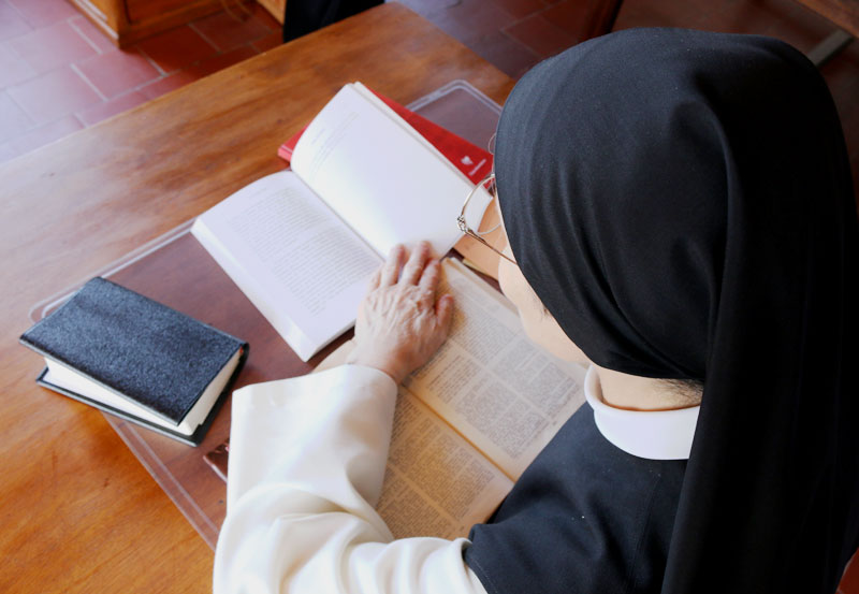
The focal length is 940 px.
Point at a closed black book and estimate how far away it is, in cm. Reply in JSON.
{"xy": [136, 360], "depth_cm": 78.4}
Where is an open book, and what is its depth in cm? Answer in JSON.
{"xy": [335, 218], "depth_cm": 94.5}
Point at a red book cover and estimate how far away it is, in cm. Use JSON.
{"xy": [436, 136], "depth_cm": 99.8}
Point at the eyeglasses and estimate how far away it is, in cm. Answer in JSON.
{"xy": [468, 229], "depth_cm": 77.5}
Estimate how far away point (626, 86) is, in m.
0.599
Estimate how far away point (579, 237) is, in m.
0.612
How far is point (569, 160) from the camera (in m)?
0.609
